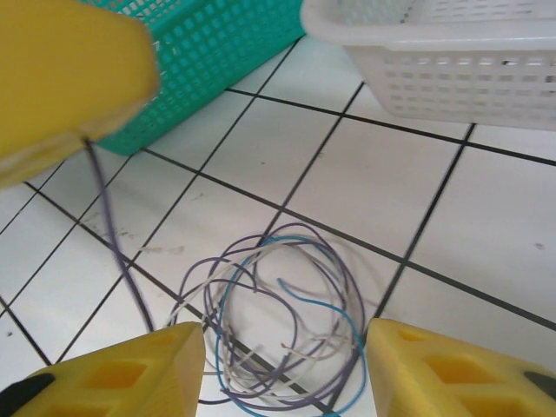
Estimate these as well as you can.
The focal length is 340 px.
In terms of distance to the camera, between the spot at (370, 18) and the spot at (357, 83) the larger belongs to the spot at (357, 83).
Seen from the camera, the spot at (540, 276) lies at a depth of 189 millimeters.
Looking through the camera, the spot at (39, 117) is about 60 millimeters away.
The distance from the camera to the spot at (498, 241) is 205 millimeters.
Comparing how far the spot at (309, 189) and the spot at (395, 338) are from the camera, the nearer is the spot at (395, 338).
